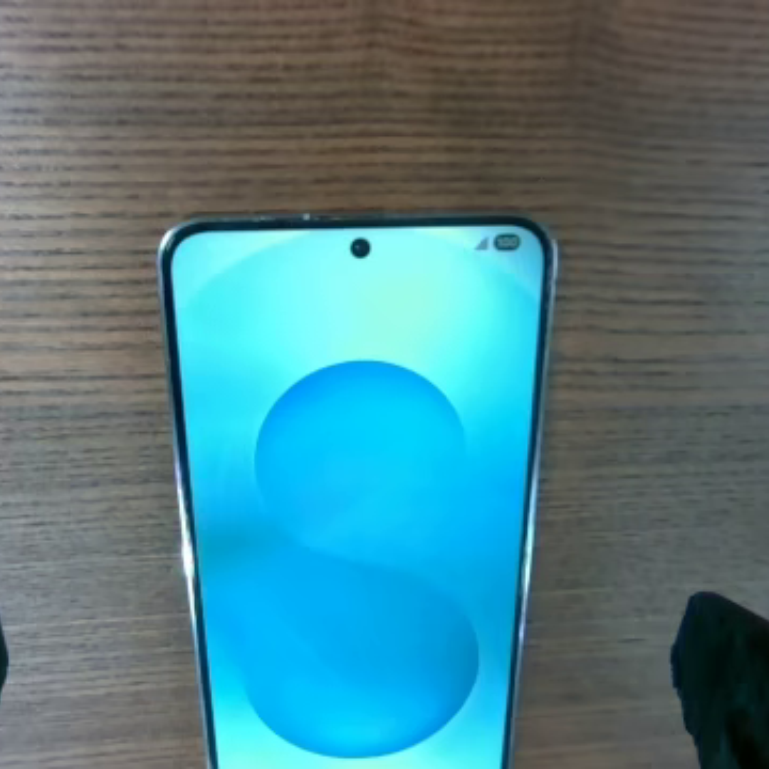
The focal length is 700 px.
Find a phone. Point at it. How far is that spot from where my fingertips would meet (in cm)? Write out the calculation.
Where the fingertips would meet: at (338, 631), depth ≈ 9.5 cm
Phone: at (355, 327), depth ≈ 12.9 cm
Ahead = object depth - fingertip depth = 12.9 - 9.5 = 3.4 cm
Right of the fingertips ≈ 0.3 cm
Down from the fingertips ≈ -4.4 cm
Distance = √(ahead² + right² + down²) = √(3.4² + 0.3² + (-4.4)²) = 5.6 cm
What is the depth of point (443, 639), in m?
0.154
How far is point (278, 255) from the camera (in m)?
0.123
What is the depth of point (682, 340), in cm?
14.3
